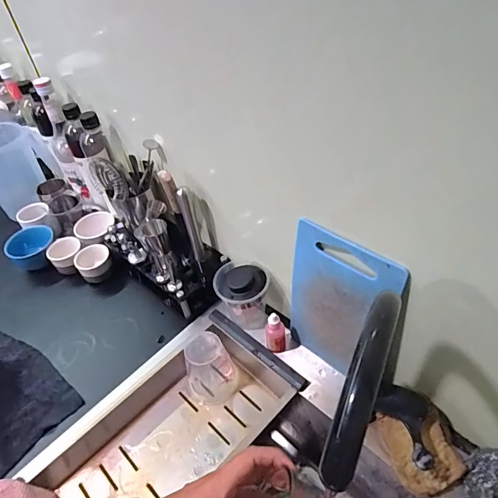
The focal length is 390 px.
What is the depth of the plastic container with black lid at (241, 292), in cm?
65.3
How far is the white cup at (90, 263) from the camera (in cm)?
77.9
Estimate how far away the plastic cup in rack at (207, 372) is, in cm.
63.8
